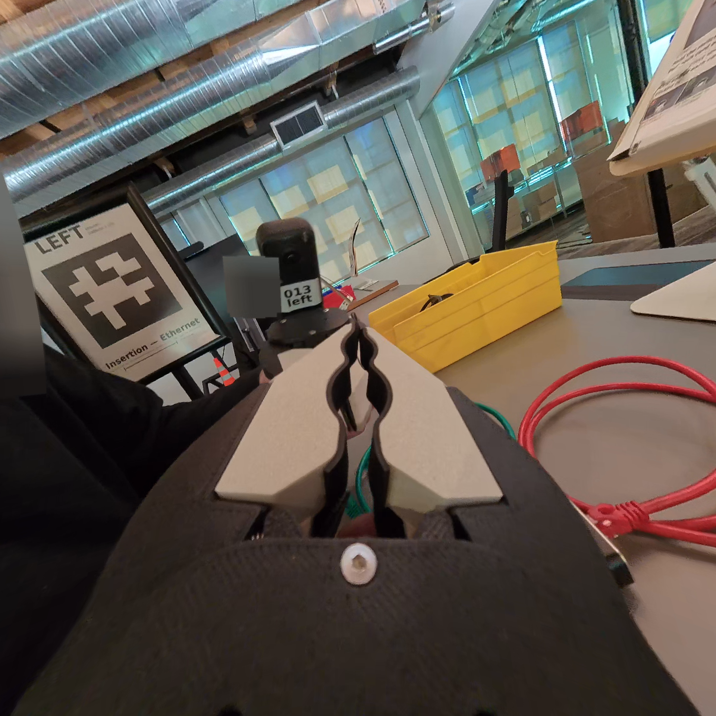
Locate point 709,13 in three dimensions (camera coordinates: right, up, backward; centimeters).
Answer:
(36.4, 35.7, -31.1)

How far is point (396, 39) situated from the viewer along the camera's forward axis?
311.6cm

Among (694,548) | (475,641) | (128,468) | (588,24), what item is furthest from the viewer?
(588,24)

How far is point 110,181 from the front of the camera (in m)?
3.678

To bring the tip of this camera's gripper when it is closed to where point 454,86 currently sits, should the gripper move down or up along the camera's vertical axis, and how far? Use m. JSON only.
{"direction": "up", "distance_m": 4.178}

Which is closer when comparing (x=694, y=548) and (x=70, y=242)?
(x=694, y=548)

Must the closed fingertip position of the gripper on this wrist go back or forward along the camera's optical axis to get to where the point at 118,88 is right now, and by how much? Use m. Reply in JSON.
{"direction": "forward", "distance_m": 2.544}

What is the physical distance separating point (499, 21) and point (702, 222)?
135.70 inches

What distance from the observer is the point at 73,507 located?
236 millimetres

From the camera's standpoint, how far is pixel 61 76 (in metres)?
1.980

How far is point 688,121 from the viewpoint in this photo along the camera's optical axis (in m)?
0.274

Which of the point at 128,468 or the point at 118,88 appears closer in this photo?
the point at 128,468

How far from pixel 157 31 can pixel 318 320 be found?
10.044ft

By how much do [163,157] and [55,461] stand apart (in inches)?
198.74

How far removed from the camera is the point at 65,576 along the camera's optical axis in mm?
208

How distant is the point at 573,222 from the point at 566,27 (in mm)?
2832

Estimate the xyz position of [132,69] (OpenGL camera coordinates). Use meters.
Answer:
(-1.622, 2.075, -2.158)

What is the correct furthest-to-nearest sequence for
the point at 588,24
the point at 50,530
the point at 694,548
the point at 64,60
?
1. the point at 588,24
2. the point at 64,60
3. the point at 50,530
4. the point at 694,548

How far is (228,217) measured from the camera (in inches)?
185.12

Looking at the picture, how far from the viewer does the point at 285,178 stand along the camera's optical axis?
15.622 feet

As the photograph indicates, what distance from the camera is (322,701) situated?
37mm

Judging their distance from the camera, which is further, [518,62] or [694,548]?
[518,62]

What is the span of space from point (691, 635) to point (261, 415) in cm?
20.8

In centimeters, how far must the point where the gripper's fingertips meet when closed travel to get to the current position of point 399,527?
16.7

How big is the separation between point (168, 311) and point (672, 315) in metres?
0.735

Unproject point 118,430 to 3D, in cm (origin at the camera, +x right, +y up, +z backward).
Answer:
(-26.9, -8.1, -33.7)

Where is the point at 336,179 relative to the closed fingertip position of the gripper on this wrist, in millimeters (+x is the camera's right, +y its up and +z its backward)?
(-357, 2894, -4754)
